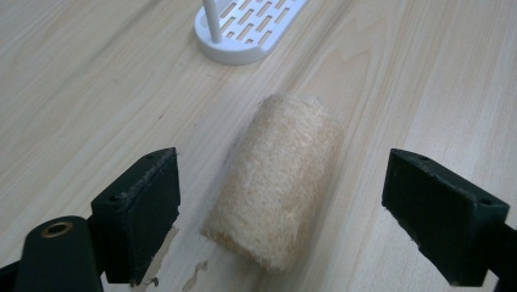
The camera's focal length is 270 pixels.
Q: Give me the longest visible dimension of the tan loofah roll. In inches, please.
A: The overall length of the tan loofah roll works out to 3.1 inches.
Q: What does the tan loofah roll measure across in inches?
A: Measured across, the tan loofah roll comes to 1.9 inches.
